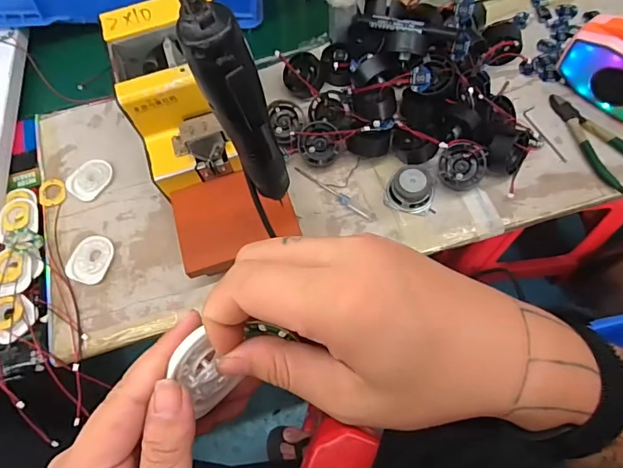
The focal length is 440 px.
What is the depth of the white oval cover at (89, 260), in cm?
53.3
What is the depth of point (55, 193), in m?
0.57
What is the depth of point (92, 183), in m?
0.57
